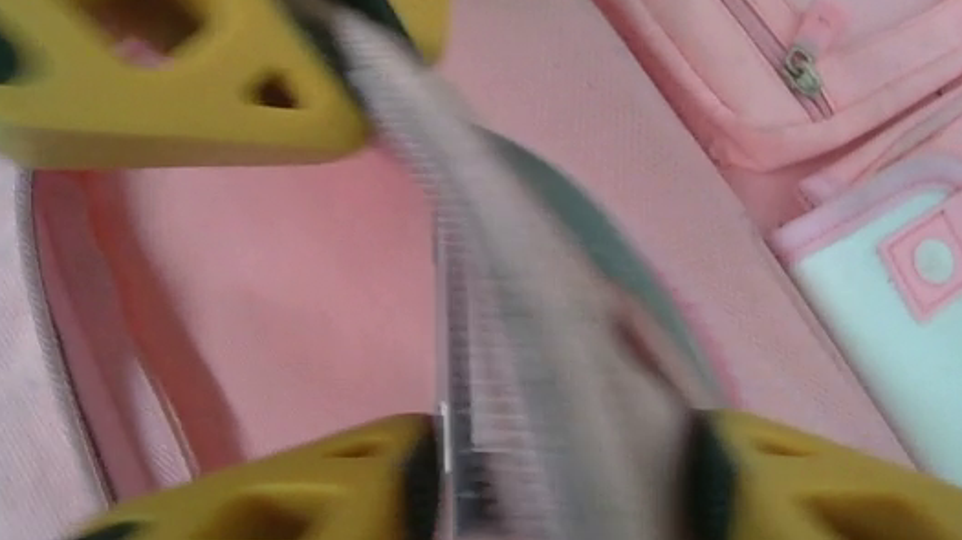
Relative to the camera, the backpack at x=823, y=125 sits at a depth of 21.1 cm.
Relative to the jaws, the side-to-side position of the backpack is 7.2 cm to the right.
